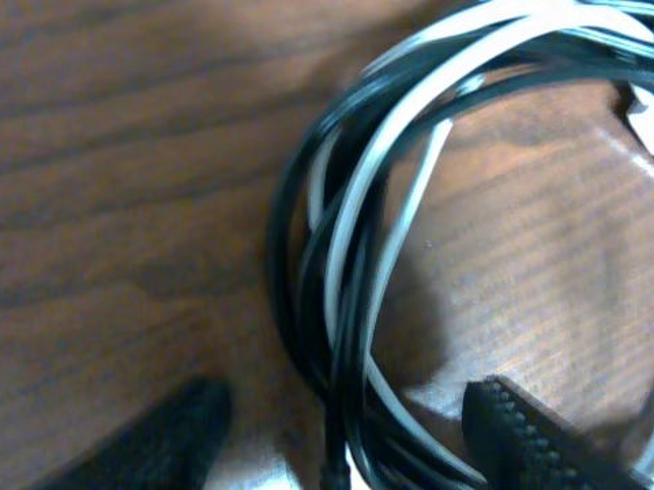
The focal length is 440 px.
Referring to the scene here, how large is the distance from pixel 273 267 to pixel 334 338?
0.067 ft

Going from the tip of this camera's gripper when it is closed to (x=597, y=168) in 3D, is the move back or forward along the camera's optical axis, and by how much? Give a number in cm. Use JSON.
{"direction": "forward", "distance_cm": 1.8}

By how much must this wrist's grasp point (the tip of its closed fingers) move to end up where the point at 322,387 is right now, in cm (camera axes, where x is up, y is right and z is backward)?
(0.2, -0.5, -0.4)

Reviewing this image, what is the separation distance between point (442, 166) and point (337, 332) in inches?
1.85

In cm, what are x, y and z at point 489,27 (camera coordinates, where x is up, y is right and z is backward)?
(4.6, 3.5, -9.2)

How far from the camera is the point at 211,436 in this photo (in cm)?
9.2

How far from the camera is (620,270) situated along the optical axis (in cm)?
11.5

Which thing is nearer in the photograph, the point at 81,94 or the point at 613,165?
the point at 81,94

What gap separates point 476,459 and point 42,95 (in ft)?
0.382

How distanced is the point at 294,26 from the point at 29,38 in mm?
54

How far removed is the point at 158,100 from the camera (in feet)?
0.314

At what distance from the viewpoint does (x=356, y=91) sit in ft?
0.307

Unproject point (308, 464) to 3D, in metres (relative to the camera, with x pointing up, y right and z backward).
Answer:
(-0.051, -0.004, -0.103)

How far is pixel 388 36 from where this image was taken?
4.06 inches

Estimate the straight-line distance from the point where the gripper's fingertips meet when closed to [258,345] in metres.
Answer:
0.023

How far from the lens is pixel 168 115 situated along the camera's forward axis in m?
0.096

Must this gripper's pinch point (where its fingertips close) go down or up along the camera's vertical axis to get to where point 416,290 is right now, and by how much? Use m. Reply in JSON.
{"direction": "up", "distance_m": 0.023}

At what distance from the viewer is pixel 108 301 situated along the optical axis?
0.096 meters

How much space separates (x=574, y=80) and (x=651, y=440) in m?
0.101

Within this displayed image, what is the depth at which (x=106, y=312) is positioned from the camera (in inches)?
3.76

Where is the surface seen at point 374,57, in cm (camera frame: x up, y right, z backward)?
(4.4, 1.1, -10.3)

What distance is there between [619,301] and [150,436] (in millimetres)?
117

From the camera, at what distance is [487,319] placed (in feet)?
0.359
